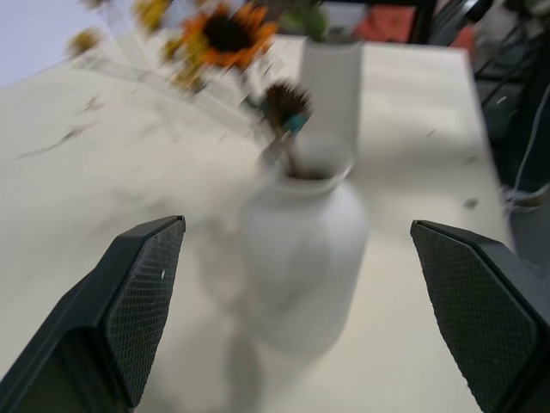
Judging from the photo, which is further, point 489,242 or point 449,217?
point 449,217

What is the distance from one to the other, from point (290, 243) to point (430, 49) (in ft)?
2.307

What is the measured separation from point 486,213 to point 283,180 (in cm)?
26.2

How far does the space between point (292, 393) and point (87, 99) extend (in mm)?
552

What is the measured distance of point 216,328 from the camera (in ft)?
0.796

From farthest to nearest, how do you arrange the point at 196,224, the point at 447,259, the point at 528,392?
the point at 196,224
the point at 447,259
the point at 528,392

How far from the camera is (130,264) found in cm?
6.8

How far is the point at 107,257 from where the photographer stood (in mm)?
71

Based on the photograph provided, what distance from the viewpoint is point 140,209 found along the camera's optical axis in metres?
0.345

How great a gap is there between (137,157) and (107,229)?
127mm

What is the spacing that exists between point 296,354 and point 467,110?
0.447m

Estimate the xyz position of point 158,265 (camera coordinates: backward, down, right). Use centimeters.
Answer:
(-8.0, 1.4, -2.7)

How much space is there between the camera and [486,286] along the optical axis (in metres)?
0.068

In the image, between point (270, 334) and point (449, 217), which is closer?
point (270, 334)

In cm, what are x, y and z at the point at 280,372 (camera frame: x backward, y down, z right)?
(-21.9, 10.7, 0.4)

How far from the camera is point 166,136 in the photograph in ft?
1.496

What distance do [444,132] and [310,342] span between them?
0.356 meters

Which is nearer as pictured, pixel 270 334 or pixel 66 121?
pixel 270 334

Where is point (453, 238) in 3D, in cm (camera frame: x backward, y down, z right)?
(-8.3, 0.8, 4.4)

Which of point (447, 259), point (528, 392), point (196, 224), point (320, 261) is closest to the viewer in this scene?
point (528, 392)

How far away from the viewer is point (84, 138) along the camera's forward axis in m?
0.458

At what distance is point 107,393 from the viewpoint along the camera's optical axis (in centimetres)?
6.4

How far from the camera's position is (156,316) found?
0.078m
